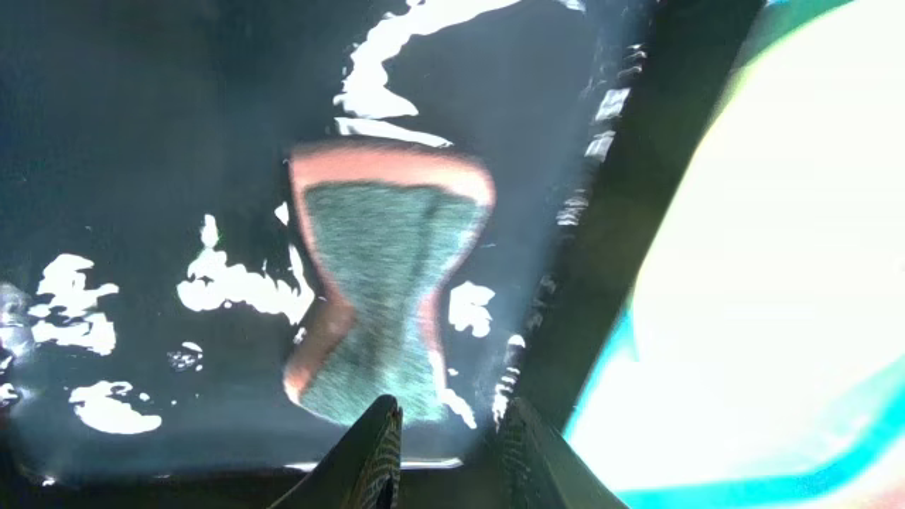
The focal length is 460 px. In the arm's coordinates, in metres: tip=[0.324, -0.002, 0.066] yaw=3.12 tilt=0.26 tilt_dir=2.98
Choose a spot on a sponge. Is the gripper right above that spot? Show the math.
Sponge: pixel (382, 283)
Where the gripper would land: (410, 292)
Gap right in the picture: about -0.008 m
Gap up in the picture: about 0.004 m
Picture right, in the arm's axes = (cos(yaw), sin(yaw)) = (cos(3.12), sin(3.12)) = (-1.000, 0.022)
Picture up, in the arm's axes = (-sin(yaw), cos(yaw)) = (-0.022, -1.000)
Move = gap right * picture right + gap up * picture up = -0.008 * (-1.000, 0.022) + 0.004 * (-0.022, -1.000) = (0.008, -0.004) m
Goal = tip + move = (0.324, -0.002) + (0.008, -0.004) = (0.332, -0.006) m
Length of the move = sqrt(0.008^2 + (-0.004)^2) = 0.009 m
Lined up (within 0.02 m)? 0.009 < 0.02, so yes
